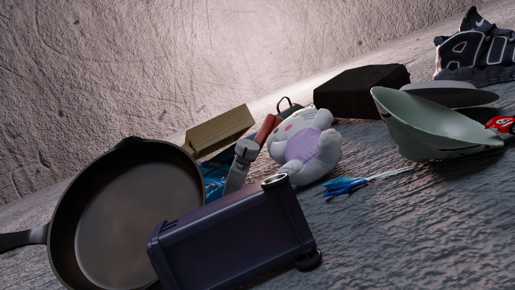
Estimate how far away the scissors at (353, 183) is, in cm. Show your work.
Edges: (322, 184), (413, 167)
Real size across the line of sight ≈ 12.6 cm
Size in the image = sqrt((413 - 322)^2 + (184 - 167)^2) = 93 px
Focal length ≈ 370 px
Distance from the camera = focal length * real size / size in the image = 370 * 12.6 / 93 = 50.1 cm
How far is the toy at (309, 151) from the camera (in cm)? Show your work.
Edges: (273, 160), (338, 132)
Real size across the line of sight ≈ 12.6 cm
Size in the image = sqrt((338 - 273)^2 + (160 - 132)^2) = 71 px
Distance from the camera = focal length * real size / size in the image = 370 * 12.6 / 71 = 65.7 cm
